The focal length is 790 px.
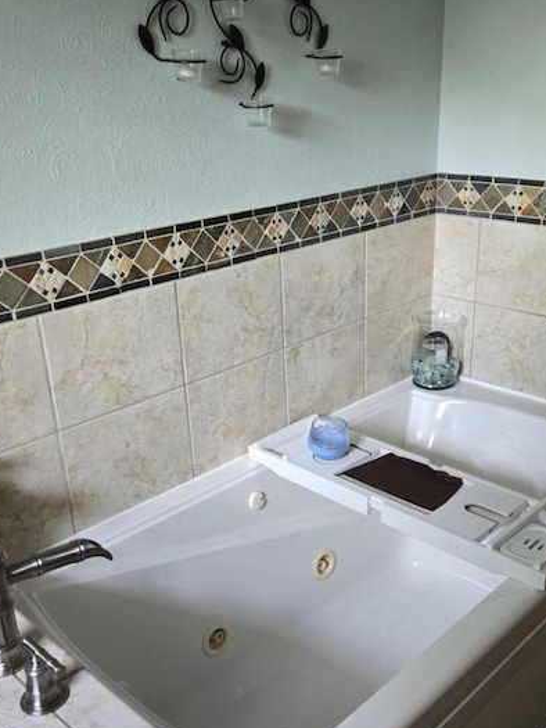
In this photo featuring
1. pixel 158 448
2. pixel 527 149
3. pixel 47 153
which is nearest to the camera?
pixel 47 153

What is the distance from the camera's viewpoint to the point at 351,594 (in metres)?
1.97

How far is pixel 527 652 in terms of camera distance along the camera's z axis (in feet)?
4.76

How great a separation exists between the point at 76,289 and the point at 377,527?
91cm

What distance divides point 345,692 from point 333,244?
110 cm

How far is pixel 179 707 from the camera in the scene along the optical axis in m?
1.69

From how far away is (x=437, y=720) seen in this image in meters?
1.23

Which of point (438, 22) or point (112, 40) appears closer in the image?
point (112, 40)

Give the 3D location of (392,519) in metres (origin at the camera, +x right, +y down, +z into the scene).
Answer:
(0.27, 0.35, 1.75)

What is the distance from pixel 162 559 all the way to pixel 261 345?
1.83ft

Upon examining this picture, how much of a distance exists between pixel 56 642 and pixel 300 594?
2.47 feet

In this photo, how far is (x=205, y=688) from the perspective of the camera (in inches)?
68.5

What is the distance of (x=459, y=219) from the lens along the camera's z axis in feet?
7.59

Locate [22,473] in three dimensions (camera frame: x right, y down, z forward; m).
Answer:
(-0.48, 0.21, 1.55)

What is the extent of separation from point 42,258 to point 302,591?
3.28ft

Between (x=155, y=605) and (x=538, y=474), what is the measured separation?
1100mm

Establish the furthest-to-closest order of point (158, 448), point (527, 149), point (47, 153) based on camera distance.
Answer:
point (527, 149) > point (158, 448) > point (47, 153)

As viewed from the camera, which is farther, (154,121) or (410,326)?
(410,326)

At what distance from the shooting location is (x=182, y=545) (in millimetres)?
1749

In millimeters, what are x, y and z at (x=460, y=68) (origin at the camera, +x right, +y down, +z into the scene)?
(522, -815, 2207)

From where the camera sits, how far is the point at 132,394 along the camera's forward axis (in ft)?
5.53

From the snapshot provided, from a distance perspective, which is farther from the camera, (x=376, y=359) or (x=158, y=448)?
(x=376, y=359)

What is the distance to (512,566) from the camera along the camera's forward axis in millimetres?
1511
